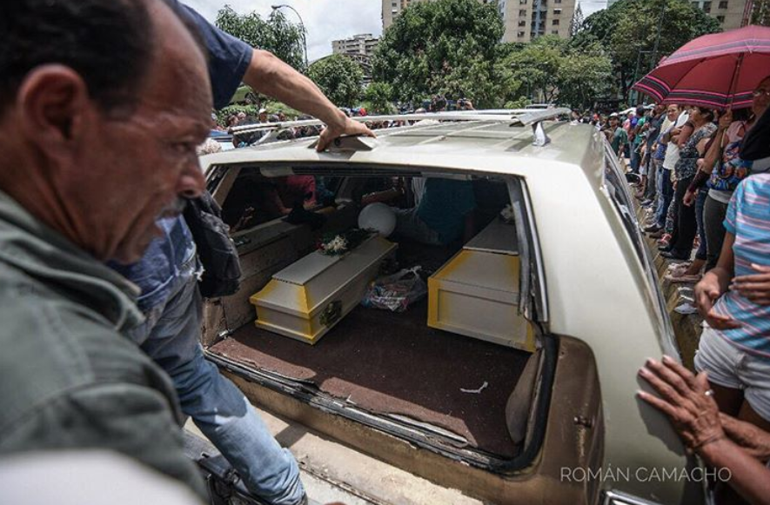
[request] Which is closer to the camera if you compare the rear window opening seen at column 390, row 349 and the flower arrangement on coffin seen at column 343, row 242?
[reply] The rear window opening.
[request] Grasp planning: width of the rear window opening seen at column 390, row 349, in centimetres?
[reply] 108.5 cm.
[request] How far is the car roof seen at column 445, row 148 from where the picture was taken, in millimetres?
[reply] 1339 mm.
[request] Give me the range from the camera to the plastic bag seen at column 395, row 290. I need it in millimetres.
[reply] 2251 mm.
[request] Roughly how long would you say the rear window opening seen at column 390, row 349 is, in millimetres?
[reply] 1534 mm.
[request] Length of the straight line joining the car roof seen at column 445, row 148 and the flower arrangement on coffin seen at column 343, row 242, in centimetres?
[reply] 101.4 cm.
